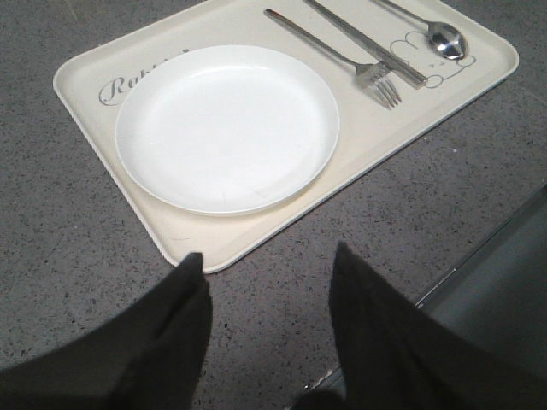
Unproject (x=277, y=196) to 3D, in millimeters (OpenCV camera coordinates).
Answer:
(2, 8, 324)

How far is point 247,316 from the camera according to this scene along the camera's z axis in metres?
0.278

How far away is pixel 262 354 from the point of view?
0.265m

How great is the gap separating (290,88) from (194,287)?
30.8 cm

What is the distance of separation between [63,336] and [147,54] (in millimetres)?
275

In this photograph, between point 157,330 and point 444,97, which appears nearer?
point 157,330

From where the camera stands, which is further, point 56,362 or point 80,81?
point 80,81

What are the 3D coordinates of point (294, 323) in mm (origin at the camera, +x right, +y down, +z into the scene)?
(13, 90, 275)

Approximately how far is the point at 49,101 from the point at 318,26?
27.5cm

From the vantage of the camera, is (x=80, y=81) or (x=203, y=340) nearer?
(x=203, y=340)

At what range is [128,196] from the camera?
0.315 m

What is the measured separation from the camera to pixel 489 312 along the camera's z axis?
0.277 metres

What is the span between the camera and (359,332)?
10.0cm

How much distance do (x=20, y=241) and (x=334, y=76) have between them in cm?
29.9

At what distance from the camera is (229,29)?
44.4cm

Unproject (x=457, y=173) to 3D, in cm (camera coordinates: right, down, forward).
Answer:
(14.7, -1.0, 33.9)

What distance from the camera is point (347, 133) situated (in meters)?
0.362

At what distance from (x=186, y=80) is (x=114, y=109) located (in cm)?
7.0

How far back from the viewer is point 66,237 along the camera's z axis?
313 mm

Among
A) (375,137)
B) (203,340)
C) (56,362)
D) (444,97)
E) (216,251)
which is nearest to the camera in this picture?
(56,362)

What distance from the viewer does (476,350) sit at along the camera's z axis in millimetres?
74

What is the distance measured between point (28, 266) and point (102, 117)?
14.2 cm

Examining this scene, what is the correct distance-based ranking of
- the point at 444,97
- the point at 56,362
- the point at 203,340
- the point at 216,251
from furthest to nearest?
the point at 444,97
the point at 216,251
the point at 203,340
the point at 56,362
